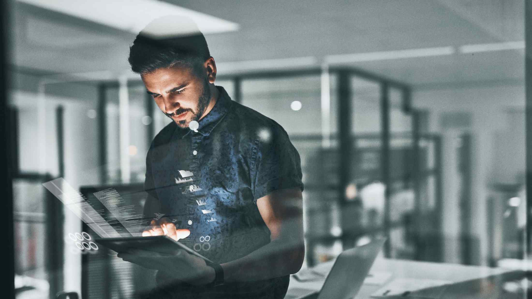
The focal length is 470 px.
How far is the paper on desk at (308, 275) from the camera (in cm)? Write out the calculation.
Edges: (292, 276), (324, 275)
Real size ≈ 10.6 cm
Apparent size = sqrt((324 - 292)^2 + (276 - 275)^2) = 32 px
Depth = focal length * real size / apparent size = 470 * 10.6 / 32 = 155.7 cm
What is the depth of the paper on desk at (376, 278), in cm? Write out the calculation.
Edges: (365, 277), (391, 278)
Real size ≈ 8.0 cm
Apparent size = sqrt((391 - 365)^2 + (278 - 277)^2) = 26 px
Depth = focal length * real size / apparent size = 470 * 8.0 / 26 = 144.6 cm
